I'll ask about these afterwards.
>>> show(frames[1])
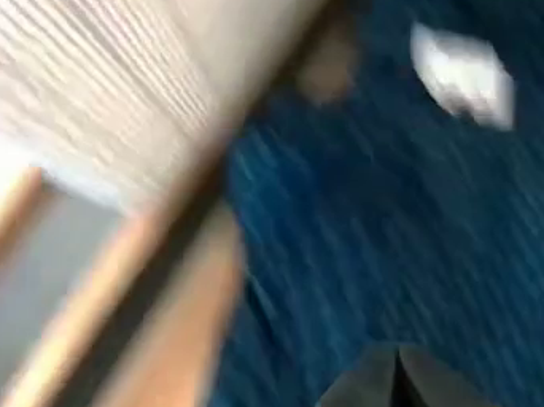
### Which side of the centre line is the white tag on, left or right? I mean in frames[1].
right

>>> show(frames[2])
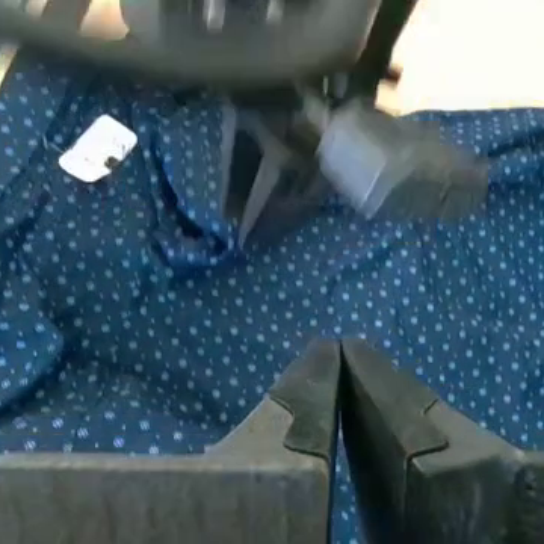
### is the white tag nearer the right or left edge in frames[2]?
left

